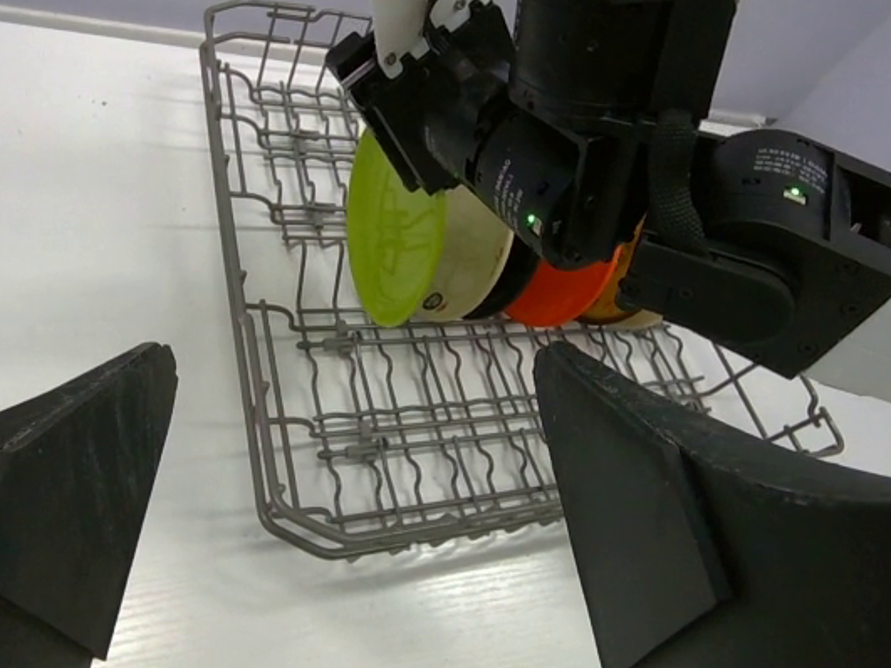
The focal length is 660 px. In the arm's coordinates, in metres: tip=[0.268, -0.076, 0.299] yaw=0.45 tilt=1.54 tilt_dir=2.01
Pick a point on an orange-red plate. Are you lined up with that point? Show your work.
Orange-red plate: at (564, 297)
Where the gripper would land if lowered straight down: (218, 604)
Error right in the image ~ 0.222 m
Error up in the image ~ 0.214 m
Image right, in the arm's axes = (cos(yaw), sin(yaw)) = (cos(0.45), sin(0.45)) = (0.900, 0.435)
Image up, in the arm's axes = (-sin(yaw), cos(yaw)) = (-0.435, 0.900)
Move = error right * image right + error up * image up = 0.222 * (0.900, 0.435) + 0.214 * (-0.435, 0.900) = (0.107, 0.289) m
Goal = tip + move = (0.268, -0.076) + (0.107, 0.289) = (0.375, 0.213) m
Length of the move = sqrt(0.107**2 + 0.289**2) = 0.308 m
Lined up (within 0.02 m)? 0.308 >= 0.02, so no
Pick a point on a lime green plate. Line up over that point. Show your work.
Lime green plate: at (390, 247)
Where the gripper would land if lowered straight down: (218, 604)
Error right in the image ~ 0.076 m
Error up in the image ~ 0.210 m
Image right, in the arm's axes = (cos(yaw), sin(yaw)) = (cos(0.45), sin(0.45)) = (0.900, 0.435)
Image up, in the arm's axes = (-sin(yaw), cos(yaw)) = (-0.435, 0.900)
Move = error right * image right + error up * image up = 0.076 * (0.900, 0.435) + 0.210 * (-0.435, 0.900) = (-0.023, 0.222) m
Goal = tip + move = (0.268, -0.076) + (-0.023, 0.222) = (0.245, 0.146) m
Length of the move = sqrt((-0.023)**2 + 0.222**2) = 0.223 m
Lined up already (within 0.02 m)? 0.223 >= 0.02, so no
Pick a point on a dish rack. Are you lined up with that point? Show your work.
Dish rack: at (227, 222)
Where the gripper would land if lowered straight down: (218, 604)
Error right in the image ~ -0.033 m
Error up in the image ~ 0.215 m
Image right, in the arm's axes = (cos(yaw), sin(yaw)) = (cos(0.45), sin(0.45)) = (0.900, 0.435)
Image up, in the arm's axes = (-sin(yaw), cos(yaw)) = (-0.435, 0.900)
Move = error right * image right + error up * image up = -0.033 * (0.900, 0.435) + 0.215 * (-0.435, 0.900) = (-0.123, 0.179) m
Goal = tip + move = (0.268, -0.076) + (-0.123, 0.179) = (0.145, 0.103) m
Length of the move = sqrt((-0.123)**2 + 0.179**2) = 0.217 m
Lined up (within 0.02 m)? 0.217 >= 0.02, so no
